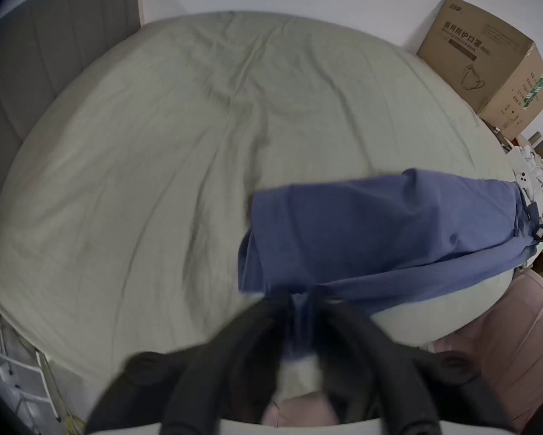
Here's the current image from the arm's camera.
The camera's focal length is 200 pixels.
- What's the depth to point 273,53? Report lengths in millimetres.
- 331 millimetres
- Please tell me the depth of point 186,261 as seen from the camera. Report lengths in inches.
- 6.2 inches
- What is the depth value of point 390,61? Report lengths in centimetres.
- 45.0 centimetres
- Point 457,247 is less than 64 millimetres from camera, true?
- Nope
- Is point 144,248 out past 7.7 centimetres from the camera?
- Yep
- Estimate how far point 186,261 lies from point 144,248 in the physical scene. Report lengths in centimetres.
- 4.2 centimetres
